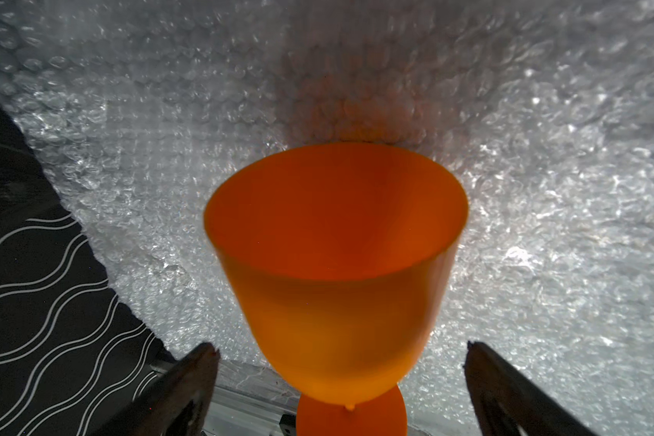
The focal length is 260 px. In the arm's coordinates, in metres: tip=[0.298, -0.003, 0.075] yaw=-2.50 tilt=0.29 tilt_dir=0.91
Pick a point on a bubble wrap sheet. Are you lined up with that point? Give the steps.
Bubble wrap sheet: pixel (557, 95)
Going straight down, the gripper lands at: (376, 245)
Error right in the image ~ 0.062 m
Error up in the image ~ 0.078 m
Image right, in the arm's axes = (cos(yaw), sin(yaw)) = (cos(-2.50), sin(-2.50)) = (-0.801, -0.598)
Image up, in the arm's axes = (-sin(yaw), cos(yaw)) = (0.598, -0.801)
Move = error right * image right + error up * image up = 0.062 * (-0.801, -0.598) + 0.078 * (0.598, -0.801) = (-0.003, -0.100) m
Target = tip + move = (0.298, -0.003) + (-0.003, -0.100) = (0.295, -0.103) m
Length of the move = sqrt((-0.003)**2 + (-0.100)**2) = 0.100 m
Lined up (within 0.02 m)? 0.100 >= 0.02, so no
